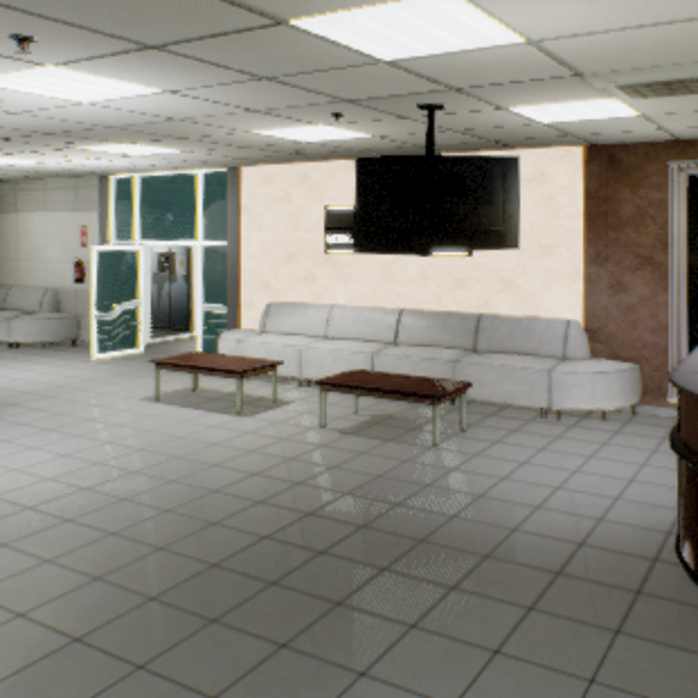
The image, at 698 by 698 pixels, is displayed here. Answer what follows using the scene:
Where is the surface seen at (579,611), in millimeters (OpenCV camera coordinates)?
(1353, 1476, 4341)

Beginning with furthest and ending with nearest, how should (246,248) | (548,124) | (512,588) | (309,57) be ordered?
(246,248), (548,124), (512,588), (309,57)

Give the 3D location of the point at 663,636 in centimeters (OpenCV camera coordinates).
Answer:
(172, 152, 405)

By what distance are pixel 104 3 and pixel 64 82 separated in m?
2.11

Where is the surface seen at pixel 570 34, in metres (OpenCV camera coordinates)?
(1.24, -1.75, 3.70)

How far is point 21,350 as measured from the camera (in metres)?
14.3

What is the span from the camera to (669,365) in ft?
27.5

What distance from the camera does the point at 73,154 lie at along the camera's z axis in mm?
10169

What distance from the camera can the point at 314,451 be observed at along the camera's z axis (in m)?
7.53

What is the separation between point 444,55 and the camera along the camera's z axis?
422 centimetres

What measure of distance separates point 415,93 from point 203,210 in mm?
7690

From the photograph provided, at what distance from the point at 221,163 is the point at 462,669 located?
9.05m

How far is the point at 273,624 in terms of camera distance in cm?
437

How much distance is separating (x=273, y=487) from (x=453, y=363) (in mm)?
3339

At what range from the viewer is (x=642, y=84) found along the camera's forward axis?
4.69 m

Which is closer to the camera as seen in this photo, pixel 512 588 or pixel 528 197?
pixel 512 588

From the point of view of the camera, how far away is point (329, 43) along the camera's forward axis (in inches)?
158

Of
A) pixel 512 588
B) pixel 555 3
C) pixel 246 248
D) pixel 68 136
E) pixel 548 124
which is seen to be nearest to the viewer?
pixel 555 3

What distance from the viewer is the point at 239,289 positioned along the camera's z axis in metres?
12.1

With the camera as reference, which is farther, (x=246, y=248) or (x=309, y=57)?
(x=246, y=248)

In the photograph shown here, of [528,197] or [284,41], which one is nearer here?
[284,41]

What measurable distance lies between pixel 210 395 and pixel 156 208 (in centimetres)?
466

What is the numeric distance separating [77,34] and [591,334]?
688cm
